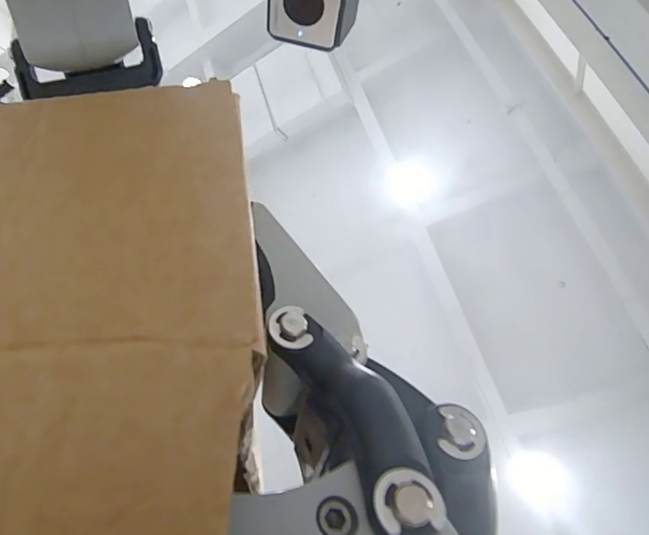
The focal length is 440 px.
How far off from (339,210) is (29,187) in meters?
5.940

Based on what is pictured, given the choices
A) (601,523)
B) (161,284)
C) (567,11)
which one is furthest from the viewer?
(601,523)

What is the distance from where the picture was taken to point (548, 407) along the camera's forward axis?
209.50 inches

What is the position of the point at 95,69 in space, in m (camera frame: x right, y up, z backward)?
(-0.079, 0.069, -0.135)

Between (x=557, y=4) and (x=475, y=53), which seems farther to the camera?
(x=475, y=53)

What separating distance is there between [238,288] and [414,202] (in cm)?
580.1

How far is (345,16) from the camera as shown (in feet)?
0.563

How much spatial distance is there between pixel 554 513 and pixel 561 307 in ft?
7.118

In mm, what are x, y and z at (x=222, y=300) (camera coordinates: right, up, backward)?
(-16, -5, -68)

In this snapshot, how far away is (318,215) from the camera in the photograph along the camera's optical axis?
19.833 feet

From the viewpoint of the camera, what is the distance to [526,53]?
209.56 inches

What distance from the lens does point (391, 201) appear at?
18.973ft

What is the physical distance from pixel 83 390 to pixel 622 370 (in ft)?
19.742

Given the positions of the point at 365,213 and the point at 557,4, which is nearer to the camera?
the point at 557,4

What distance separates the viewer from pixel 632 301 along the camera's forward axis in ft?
16.737

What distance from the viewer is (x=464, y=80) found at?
18.119 feet

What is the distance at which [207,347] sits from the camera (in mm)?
62

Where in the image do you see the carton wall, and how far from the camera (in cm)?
[18,359], 5.7 cm
